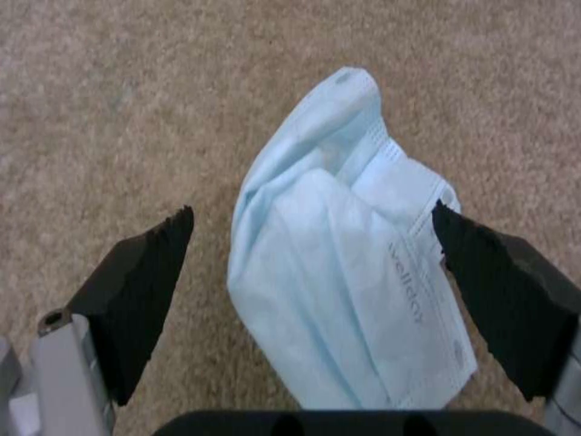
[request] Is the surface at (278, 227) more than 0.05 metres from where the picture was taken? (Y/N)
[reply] Y
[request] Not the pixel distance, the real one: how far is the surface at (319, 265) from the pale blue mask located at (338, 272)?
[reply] 0.007 metres
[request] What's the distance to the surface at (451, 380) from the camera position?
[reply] 0.105 metres
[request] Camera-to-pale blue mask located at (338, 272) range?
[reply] 0.106 metres
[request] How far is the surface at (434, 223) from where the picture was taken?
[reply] 0.122 metres
